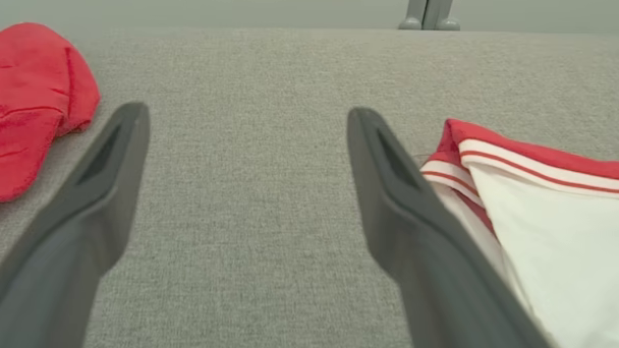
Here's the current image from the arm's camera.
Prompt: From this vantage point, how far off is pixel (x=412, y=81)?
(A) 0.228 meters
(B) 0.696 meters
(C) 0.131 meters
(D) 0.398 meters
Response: D

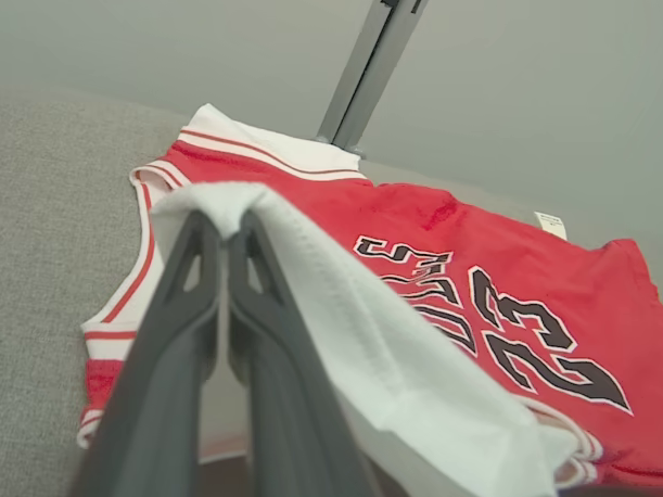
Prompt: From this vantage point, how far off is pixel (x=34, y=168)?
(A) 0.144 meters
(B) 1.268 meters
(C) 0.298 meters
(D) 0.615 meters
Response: C

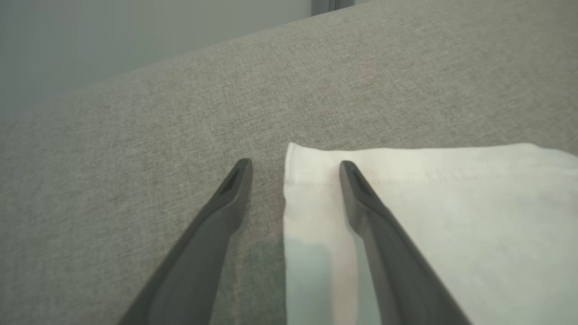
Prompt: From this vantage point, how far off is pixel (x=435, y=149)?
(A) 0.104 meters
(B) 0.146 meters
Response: A

